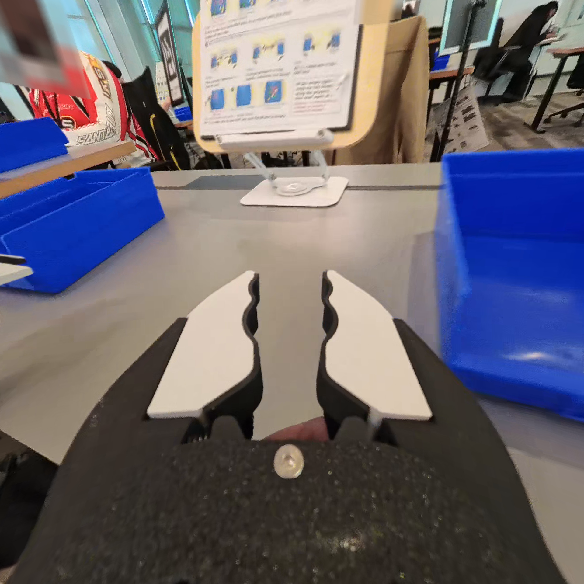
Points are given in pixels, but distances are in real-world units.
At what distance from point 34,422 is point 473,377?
0.367m

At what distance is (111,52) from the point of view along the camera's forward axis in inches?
179.41

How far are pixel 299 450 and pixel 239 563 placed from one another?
19 mm

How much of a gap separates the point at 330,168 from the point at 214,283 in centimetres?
50.8

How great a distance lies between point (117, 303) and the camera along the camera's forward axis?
1.118ft

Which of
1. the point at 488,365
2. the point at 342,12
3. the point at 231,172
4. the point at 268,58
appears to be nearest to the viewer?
the point at 488,365

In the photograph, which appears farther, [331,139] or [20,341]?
[331,139]

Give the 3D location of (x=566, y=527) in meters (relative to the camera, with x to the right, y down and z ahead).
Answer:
(0.151, 0.130, 0.135)

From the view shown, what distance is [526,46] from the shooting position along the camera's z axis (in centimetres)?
380.0

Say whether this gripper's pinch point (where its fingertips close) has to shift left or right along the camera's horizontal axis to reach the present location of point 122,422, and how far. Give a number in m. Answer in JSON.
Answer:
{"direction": "left", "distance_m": 0.040}

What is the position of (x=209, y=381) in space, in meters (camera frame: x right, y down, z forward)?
(-0.023, 0.025, 0.069)

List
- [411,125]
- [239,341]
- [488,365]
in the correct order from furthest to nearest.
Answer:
[411,125], [488,365], [239,341]

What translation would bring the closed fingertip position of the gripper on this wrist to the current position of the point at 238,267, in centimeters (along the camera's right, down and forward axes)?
(-8.1, -2.7, 22.6)

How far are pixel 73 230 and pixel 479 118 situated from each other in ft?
8.025

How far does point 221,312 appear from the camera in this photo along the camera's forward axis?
0.311 ft

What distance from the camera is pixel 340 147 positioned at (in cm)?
39.8

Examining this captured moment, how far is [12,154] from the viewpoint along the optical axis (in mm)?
716

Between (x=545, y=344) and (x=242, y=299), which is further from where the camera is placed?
(x=545, y=344)

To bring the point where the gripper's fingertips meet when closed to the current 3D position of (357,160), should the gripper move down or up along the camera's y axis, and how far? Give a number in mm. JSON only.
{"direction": "up", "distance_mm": 913}

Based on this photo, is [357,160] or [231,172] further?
[357,160]

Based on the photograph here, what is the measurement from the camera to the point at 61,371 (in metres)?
0.262

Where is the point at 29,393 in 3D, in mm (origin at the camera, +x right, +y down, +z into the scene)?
(-264, 102, 247)

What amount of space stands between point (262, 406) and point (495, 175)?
0.389 metres

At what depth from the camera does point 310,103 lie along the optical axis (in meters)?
0.394

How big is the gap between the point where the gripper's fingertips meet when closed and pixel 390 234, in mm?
295

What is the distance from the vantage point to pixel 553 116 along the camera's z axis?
11.180ft

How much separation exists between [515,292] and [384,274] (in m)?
0.134
